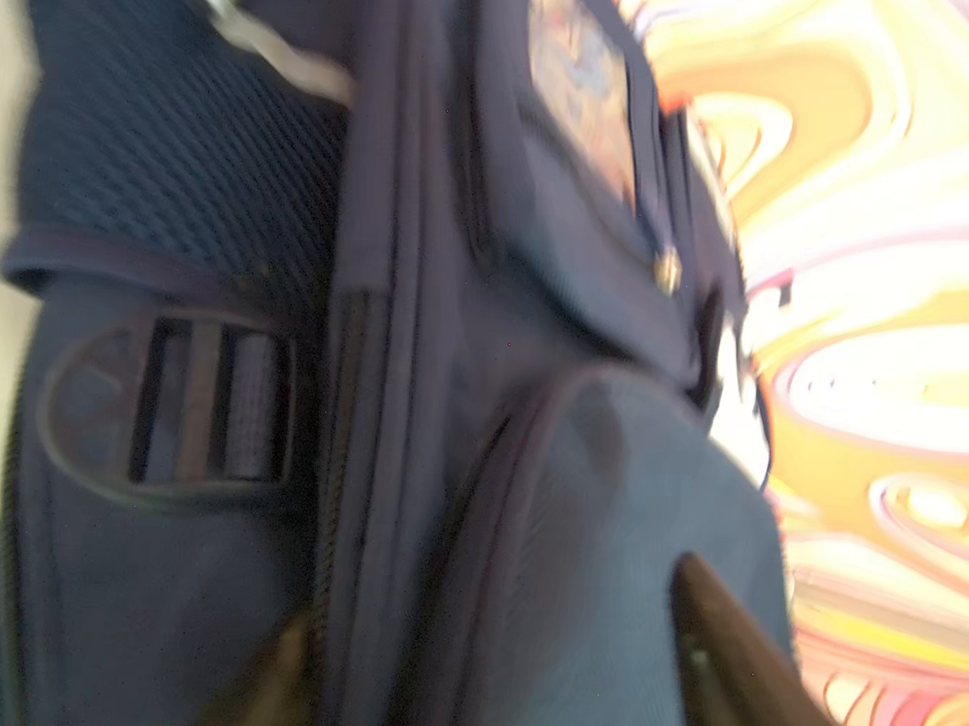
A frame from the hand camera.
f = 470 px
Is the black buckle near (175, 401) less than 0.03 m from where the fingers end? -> no
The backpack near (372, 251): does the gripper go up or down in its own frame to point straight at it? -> up
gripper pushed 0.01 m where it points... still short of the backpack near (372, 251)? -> yes
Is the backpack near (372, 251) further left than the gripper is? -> yes
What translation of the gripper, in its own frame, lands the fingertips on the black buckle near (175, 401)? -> left by 0.055 m, up by 0.040 m, forward by 0.006 m
